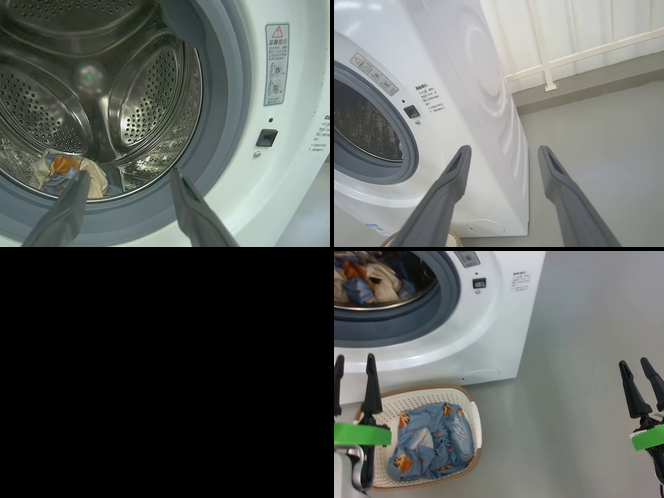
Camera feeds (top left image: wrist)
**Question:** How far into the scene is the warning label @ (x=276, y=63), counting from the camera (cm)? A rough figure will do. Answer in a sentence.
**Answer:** Seen from the camera, the warning label @ (x=276, y=63) lies at a depth of 19 cm.

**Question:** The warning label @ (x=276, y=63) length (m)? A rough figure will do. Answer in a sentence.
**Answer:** At full length, the warning label @ (x=276, y=63) measures close to 0.07 m.

